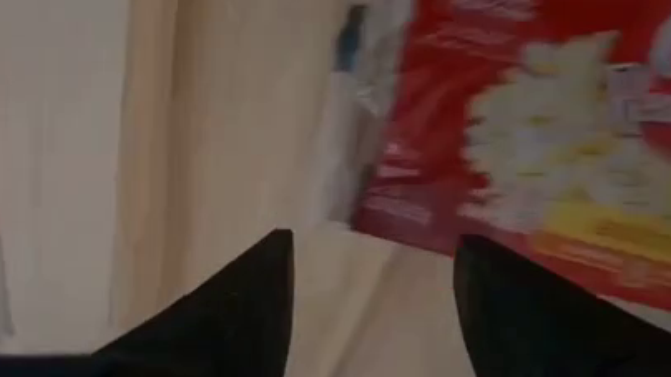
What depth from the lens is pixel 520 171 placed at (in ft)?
0.444

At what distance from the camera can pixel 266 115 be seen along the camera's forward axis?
15.1 centimetres

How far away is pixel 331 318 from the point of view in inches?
7.69

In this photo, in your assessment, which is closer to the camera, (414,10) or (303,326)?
(414,10)

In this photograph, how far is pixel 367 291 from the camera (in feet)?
0.607

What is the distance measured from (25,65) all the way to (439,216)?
125 mm

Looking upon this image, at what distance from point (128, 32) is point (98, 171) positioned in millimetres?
51

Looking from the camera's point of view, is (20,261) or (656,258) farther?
(20,261)

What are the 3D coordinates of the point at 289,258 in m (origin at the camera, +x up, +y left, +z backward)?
(-0.012, 0.008, -0.094)

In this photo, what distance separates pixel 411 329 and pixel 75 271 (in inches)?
4.91

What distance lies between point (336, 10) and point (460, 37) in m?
0.033

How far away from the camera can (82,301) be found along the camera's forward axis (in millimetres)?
209

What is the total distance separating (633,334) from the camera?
0.066 metres

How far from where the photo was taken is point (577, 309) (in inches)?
2.88

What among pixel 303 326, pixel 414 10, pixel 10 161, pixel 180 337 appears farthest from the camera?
pixel 303 326

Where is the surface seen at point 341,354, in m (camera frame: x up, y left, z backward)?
(-0.063, -0.002, -0.206)

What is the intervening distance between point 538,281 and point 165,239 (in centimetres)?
13.5

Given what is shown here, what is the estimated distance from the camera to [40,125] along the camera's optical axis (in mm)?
164

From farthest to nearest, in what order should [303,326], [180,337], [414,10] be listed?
[303,326] > [414,10] > [180,337]

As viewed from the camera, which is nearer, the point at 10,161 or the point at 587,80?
the point at 587,80

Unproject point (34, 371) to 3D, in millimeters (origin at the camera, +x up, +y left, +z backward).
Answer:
(-12, 20, -35)

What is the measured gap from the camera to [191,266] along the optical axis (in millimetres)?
190

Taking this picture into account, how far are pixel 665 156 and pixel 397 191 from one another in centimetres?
6.5
